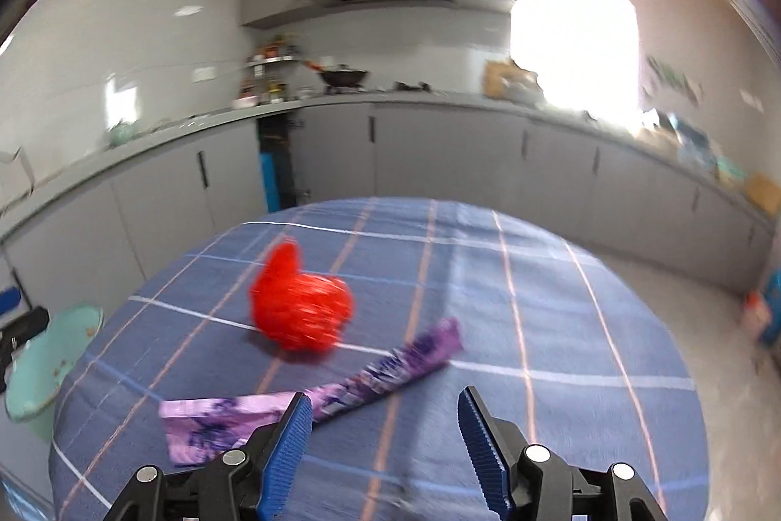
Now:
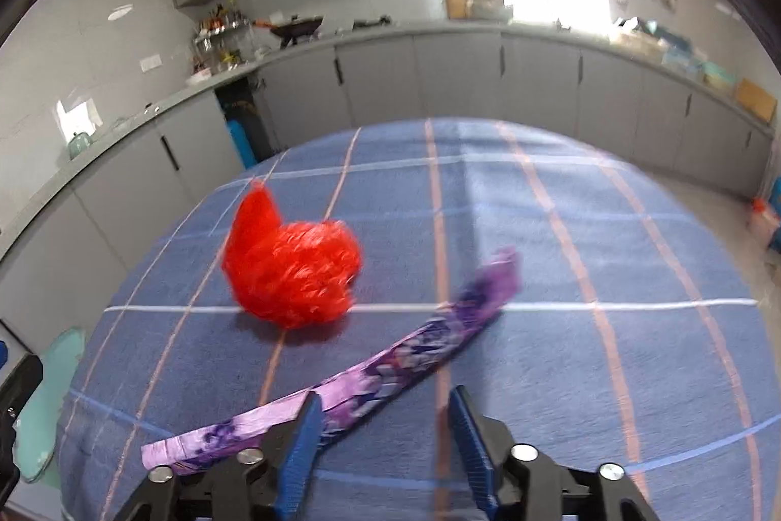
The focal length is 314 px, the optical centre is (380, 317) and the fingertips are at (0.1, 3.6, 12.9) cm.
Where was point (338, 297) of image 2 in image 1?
[329, 332]
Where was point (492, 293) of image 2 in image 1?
[438, 348]
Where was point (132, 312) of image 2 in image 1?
[156, 306]
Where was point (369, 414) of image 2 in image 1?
[333, 415]
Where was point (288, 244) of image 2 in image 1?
[299, 288]
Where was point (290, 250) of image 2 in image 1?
[300, 293]
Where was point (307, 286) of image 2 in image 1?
[308, 320]
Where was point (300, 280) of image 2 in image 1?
[304, 315]
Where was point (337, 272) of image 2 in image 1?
[333, 315]
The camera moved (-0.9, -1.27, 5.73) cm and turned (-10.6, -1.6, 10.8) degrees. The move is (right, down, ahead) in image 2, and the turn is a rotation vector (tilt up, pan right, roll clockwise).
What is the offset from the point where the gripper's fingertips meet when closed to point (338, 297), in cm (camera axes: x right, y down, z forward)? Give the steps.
Match in image 1: (329, 332)
Lens distortion: too large to triangulate
Depth by eye ≈ 15.9 cm
Right of the camera = (x - centre x) × depth / focal length = (338 - 380) × 15.9 / 314 = -2.1 cm
Down from the camera = (y - centre y) × depth / focal length = (297 - 317) × 15.9 / 314 = -1.0 cm
From the fingertips = (right, down, depth) - fingertips = (-2.1, -1.0, 15.9) - (0.1, 3.6, 12.9) = (-2.2, -4.6, 3.0) cm
Between the fingers? no
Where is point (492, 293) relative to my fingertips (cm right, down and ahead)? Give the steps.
Match in image 1: (438, 348)
Lens distortion: too large to triangulate
Depth by eye ≈ 14.0 cm
Right of the camera ≈ 5.2 cm
Down from the camera ≈ -1.1 cm
From the fingertips = (right, down, depth) - fingertips = (5.2, -1.1, 14.0) - (0.1, 3.6, 12.9) = (5.1, -4.7, 1.1) cm
Between the fingers? no
